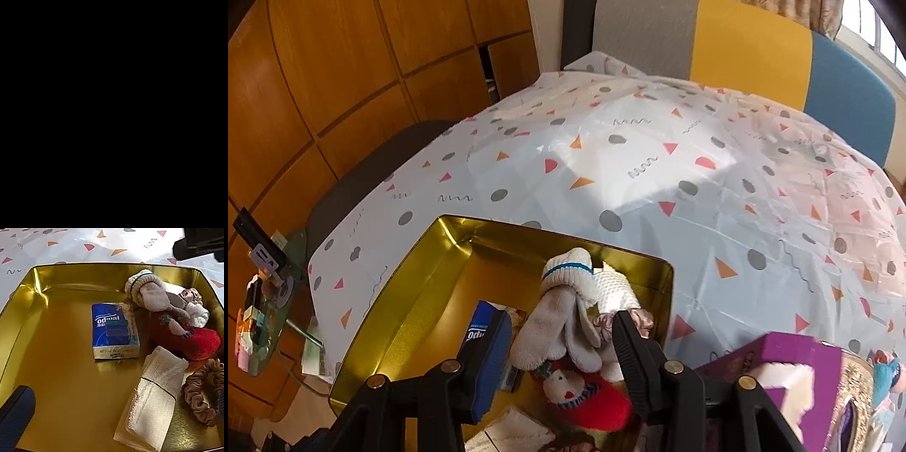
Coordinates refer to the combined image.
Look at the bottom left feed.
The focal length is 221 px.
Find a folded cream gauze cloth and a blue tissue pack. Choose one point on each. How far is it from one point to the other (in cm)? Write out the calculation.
Folded cream gauze cloth: pixel (153, 405), depth ≈ 19.1 cm
Blue tissue pack: pixel (113, 331), depth ≈ 25.5 cm
Offset across the image ≈ 7.6 cm
Depth offset = 25.5 − 19.1 = 6.4 cm
Total distance = √(offset across the image² + depth offset²) = √(7.6² + 6.4²) = 9.9 cm
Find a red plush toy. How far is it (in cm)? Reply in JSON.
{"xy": [195, 339], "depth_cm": 24.9}
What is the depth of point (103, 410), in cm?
21.6
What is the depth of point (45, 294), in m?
0.36
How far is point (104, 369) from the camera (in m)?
0.26
